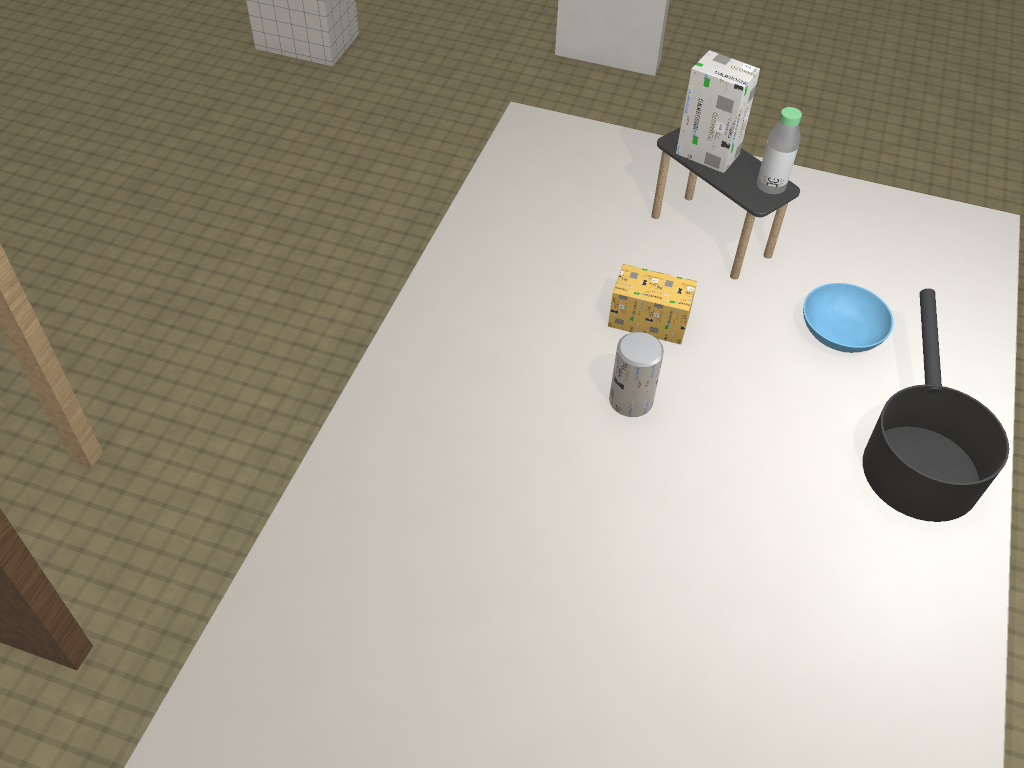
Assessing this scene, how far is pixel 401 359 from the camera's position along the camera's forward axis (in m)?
1.564

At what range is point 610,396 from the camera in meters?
1.506

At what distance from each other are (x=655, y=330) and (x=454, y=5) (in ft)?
7.344

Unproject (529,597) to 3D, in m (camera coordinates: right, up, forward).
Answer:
(0.023, -0.276, 1.312)

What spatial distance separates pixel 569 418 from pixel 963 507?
554 millimetres

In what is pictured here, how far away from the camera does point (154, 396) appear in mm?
2338

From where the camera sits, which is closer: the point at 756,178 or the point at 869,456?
the point at 869,456

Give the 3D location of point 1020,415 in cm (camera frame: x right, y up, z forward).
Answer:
(118.4, -7.3, 236.3)

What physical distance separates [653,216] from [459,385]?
50.7 centimetres

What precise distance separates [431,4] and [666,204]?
196.7cm

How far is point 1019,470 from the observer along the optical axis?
7.425 ft

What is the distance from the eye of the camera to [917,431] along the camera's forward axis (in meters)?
1.494

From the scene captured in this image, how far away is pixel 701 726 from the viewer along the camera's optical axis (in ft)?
3.969

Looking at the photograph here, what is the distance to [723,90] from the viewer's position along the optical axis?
152.7 centimetres

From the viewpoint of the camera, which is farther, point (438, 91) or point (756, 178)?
point (438, 91)

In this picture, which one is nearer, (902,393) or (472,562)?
(472,562)

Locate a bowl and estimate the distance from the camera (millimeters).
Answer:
[847, 317], 1638 millimeters

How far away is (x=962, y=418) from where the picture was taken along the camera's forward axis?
1.449m

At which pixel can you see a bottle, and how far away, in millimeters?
(780,152), 1538 millimeters
